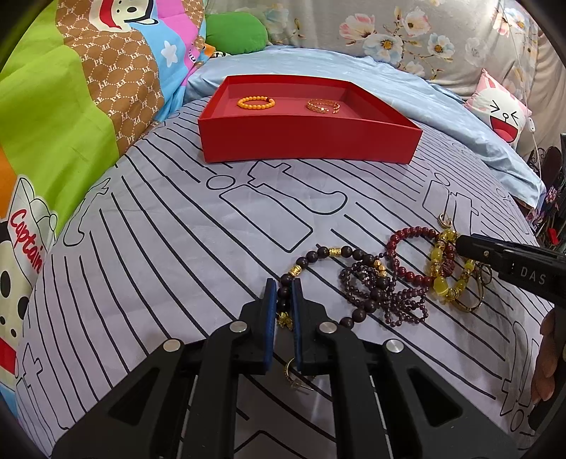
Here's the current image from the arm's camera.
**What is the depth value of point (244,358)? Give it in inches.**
2.4 in.

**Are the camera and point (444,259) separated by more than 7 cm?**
Yes.

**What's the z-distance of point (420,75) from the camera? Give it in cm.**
81.1 cm.

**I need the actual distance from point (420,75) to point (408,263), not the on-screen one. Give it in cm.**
131.7 cm.

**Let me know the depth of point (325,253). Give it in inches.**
5.5 in.

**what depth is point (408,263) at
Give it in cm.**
14.3 cm.

